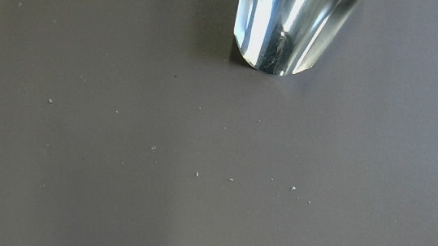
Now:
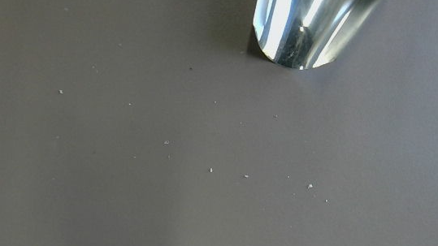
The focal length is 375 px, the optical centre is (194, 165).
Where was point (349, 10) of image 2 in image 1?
[327, 17]
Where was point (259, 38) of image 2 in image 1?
[240, 45]
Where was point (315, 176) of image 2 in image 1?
[298, 178]
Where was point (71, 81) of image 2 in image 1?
[60, 90]
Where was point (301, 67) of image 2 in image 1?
[281, 73]
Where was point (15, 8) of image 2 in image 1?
[6, 21]
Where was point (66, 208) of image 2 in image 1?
[56, 213]
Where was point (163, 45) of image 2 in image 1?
[149, 54]
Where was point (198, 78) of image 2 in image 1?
[183, 85]
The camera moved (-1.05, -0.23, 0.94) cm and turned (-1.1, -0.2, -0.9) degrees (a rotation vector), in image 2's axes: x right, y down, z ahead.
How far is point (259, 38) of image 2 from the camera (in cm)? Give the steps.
In image 1: (240, 45)
Lens distortion: small
Corrected for the turn = (240, 45) rotated by (1.1, 0.2, 0.9) degrees = (244, 38)
Shift in x = 244 − 259 = -15 px
Pixels from centre = 244 − 194 = 50 px
Depth = (focal length × move right − pixels from centre × move ahead) ÷ shift = (375 × (-1.05) − 50 × 0.94) ÷ (-15) = (-393.75 − 47) ÷ (-15) = -440.75 ÷ (-15) = 29.4 cm
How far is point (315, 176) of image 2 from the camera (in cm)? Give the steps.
In image 1: (298, 178)
Lens distortion: small
Corrected for the turn = (298, 178) rotated by (1.1, 0.2, 0.9) degrees = (299, 172)
Shift in x = 299 − 315 = -16 px
Pixels from centre = 299 − 194 = 105 px
Depth = (focal length × move right − pixels from centre × move ahead) ÷ shift = (375 × (-1.05) − 105 × 0.94) ÷ (-16) = (-393.75 − 98.7) ÷ (-16) = -492.45 ÷ (-16) = 30.8 cm
